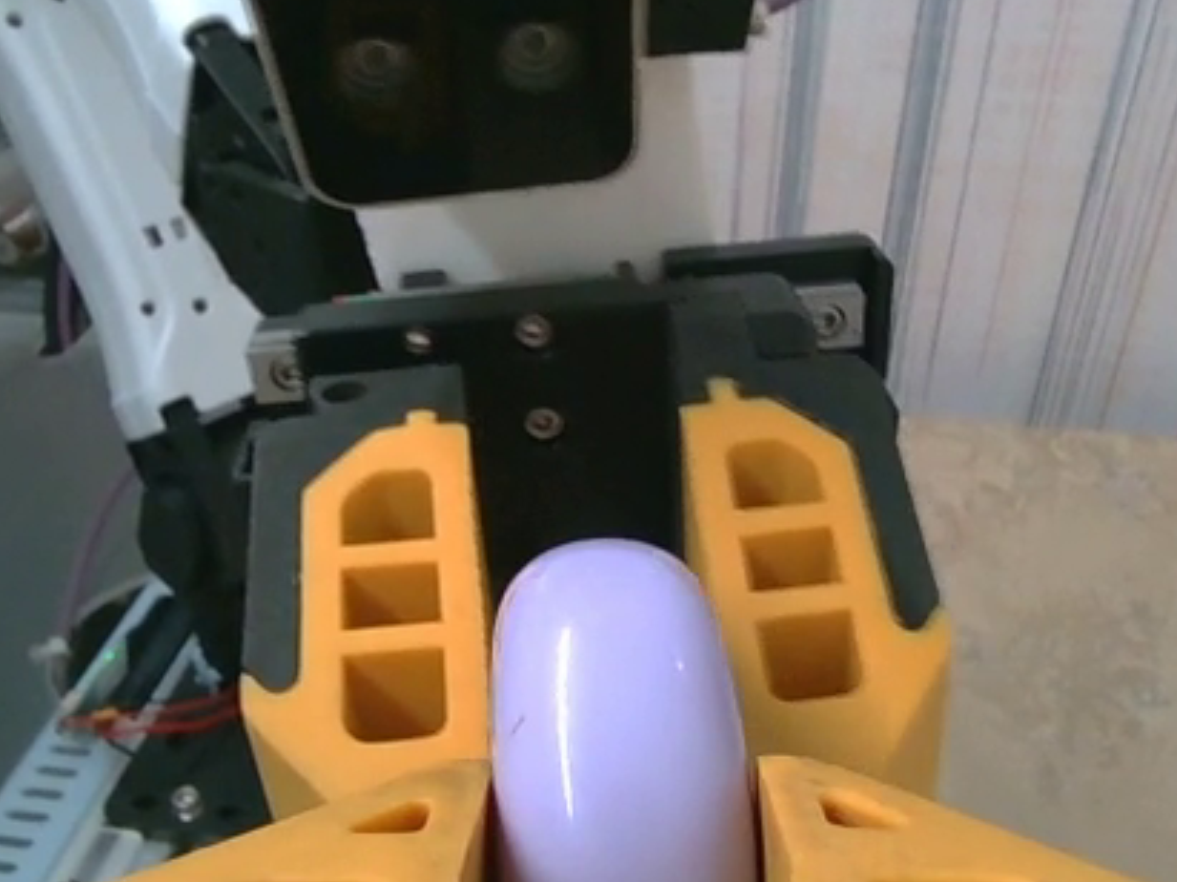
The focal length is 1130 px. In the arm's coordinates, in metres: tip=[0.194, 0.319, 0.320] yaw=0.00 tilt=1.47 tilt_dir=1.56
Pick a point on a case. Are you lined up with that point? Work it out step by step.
Case: pixel (625, 814)
Going straight down, the gripper lands at: (631, 812)
Error right in the image ~ -0.001 m
Error up in the image ~ -0.010 m
Image right, in the arm's axes = (cos(yaw), sin(yaw)) = (cos(0.00), sin(0.00)) = (1.000, 0.000)
Image up, in the arm's axes = (-sin(yaw), cos(yaw)) = (0.000, 1.000)
Move = error right * image right + error up * image up = -0.001 * (1.000, 0.000) + (-0.010) * (0.000, 1.000) = (-0.001, -0.010) m
Goal = tip + move = (0.194, 0.319) + (-0.001, -0.010) = (0.193, 0.309) m
Length of the move = sqrt((-0.001)**2 + (-0.010)**2) = 0.010 m
Lined up (within 0.02 m)? 0.010 < 0.02, so yes
